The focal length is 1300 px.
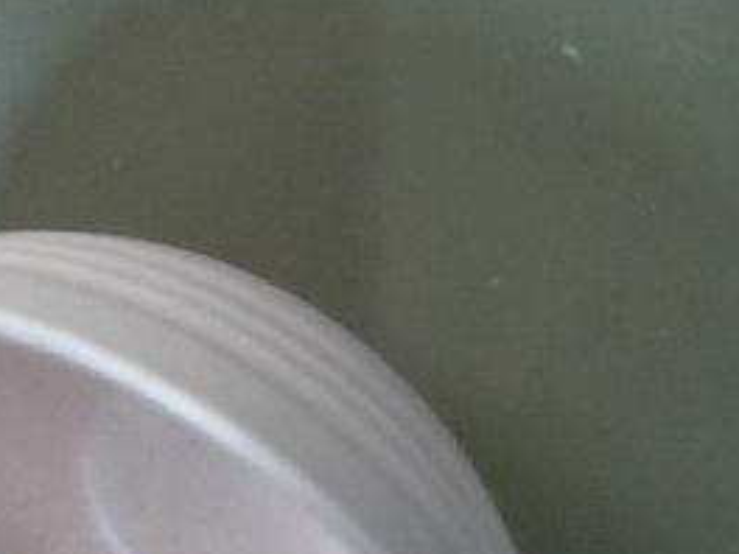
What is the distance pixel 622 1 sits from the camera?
15.2 cm

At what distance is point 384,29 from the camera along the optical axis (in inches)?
6.28

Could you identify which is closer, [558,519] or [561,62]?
[561,62]

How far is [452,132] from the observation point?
16.3 centimetres

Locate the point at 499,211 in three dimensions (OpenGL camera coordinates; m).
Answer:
(0.017, 0.008, -0.166)

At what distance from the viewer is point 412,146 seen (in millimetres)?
165

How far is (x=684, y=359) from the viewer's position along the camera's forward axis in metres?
0.17

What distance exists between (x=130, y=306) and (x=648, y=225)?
66 millimetres

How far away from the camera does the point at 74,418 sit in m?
0.18

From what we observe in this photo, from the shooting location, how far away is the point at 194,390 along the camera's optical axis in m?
0.13

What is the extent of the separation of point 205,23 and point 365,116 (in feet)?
0.08

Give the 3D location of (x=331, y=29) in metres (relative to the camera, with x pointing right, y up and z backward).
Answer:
(-0.005, 0.031, -0.161)

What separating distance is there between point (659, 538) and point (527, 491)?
0.062 ft

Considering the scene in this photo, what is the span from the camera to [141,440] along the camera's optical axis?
18.0 centimetres

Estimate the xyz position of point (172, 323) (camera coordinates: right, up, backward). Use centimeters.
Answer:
(-2.1, -0.5, -13.5)

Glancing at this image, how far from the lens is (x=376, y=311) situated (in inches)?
6.90

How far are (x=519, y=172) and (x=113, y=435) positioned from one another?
0.07 meters

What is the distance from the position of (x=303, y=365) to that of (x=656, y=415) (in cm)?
5.5

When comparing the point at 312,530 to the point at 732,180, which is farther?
the point at 312,530

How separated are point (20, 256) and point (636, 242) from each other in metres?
0.07

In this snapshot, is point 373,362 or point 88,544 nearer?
point 373,362
